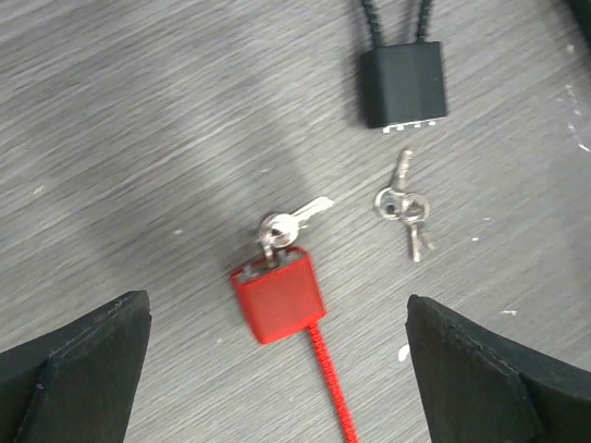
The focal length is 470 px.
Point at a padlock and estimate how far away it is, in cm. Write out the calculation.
Position in the image: (276, 292)
Edges: (241, 308), (316, 280)
Size in pixels = sqrt((316 - 241)^2 + (308 - 280)^2) = 80 px
Real size: about 3.3 cm
Distance = focal length * real size / size in pixels = 470 * 3.3 / 80 = 19.4 cm
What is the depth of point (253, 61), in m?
0.188
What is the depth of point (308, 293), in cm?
19.9
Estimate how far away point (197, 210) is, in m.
0.196
